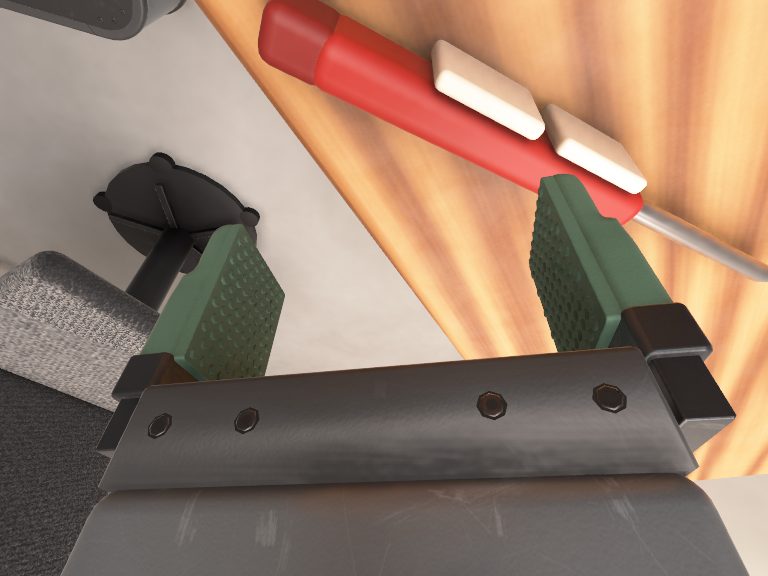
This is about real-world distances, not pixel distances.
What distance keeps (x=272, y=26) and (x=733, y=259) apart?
0.270 meters

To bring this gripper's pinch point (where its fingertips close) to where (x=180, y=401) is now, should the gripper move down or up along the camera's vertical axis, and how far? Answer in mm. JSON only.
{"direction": "down", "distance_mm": 37}

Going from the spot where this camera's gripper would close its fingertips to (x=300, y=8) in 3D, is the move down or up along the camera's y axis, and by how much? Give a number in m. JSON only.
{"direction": "up", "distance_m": 0.082}

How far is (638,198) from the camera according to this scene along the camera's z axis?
17.9 cm

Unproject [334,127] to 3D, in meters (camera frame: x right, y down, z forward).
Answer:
(-0.025, -0.081, 0.188)

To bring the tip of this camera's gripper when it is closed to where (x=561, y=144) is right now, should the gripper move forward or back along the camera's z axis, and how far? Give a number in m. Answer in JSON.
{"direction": "forward", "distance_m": 0.026}

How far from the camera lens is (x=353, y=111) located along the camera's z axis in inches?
7.14

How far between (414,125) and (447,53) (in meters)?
0.030

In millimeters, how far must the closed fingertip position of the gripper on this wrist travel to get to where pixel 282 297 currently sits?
51

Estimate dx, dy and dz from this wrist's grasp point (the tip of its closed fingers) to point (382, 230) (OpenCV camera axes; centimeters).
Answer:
(-0.4, -2.2, 10.7)

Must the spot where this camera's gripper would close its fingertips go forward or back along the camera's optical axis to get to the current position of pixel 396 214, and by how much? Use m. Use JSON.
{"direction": "forward", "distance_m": 0.097}

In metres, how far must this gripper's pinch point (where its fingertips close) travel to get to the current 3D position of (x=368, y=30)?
0.088

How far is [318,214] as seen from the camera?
1.145 meters

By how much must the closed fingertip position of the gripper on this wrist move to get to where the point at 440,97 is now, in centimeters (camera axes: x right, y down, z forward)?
(1.9, -5.9, 1.5)

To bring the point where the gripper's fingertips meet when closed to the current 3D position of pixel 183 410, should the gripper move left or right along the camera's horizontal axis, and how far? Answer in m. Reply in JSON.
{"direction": "left", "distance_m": 0.041}

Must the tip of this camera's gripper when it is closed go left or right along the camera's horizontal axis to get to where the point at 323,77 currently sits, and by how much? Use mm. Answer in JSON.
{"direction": "left", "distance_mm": 25}

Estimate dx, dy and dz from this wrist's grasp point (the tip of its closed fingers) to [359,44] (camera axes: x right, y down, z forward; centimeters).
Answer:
(-1.2, -7.3, 0.5)

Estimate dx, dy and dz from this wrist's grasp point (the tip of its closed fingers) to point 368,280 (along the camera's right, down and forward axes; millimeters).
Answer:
(-60, -12, 1235)

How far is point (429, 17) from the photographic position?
0.152m

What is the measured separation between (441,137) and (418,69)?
2.7 cm
